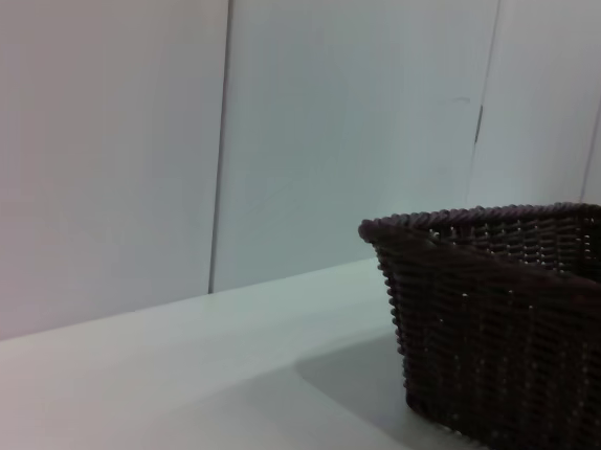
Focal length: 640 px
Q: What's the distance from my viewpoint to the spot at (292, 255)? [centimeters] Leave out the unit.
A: 60.9
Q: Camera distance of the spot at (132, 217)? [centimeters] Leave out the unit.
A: 47.7
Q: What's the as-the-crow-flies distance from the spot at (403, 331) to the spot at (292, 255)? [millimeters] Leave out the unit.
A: 231
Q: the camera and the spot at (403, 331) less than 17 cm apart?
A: no
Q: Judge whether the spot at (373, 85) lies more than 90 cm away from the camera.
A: no
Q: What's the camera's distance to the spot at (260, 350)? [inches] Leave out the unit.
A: 18.7
